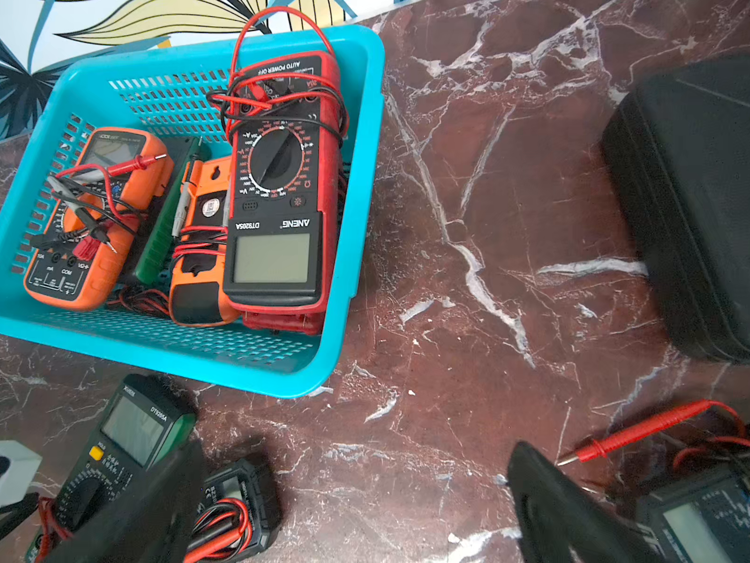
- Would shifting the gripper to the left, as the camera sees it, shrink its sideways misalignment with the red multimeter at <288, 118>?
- yes
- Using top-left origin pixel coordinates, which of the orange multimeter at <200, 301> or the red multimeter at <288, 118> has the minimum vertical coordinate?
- the red multimeter
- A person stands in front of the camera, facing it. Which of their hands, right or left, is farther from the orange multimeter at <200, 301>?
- left
